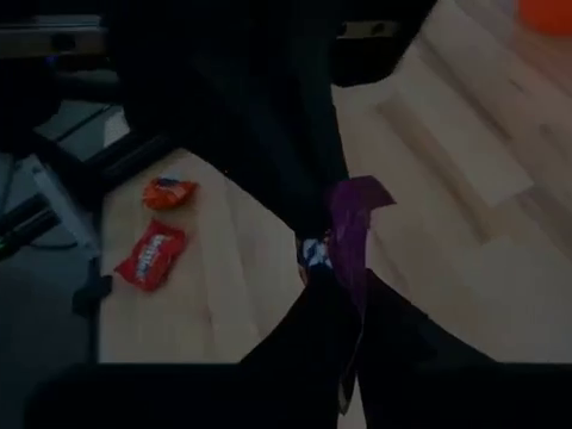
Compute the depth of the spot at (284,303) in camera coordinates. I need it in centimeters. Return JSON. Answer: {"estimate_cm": 36.1}
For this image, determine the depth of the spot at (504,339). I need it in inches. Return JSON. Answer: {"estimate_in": 10.4}
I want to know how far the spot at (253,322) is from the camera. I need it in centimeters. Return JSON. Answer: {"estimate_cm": 36.7}
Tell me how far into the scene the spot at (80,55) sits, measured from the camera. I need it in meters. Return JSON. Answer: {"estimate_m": 0.117}
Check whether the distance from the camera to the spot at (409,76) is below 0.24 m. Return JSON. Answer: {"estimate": false}
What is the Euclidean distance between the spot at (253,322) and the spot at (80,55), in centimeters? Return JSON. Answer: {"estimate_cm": 29.2}
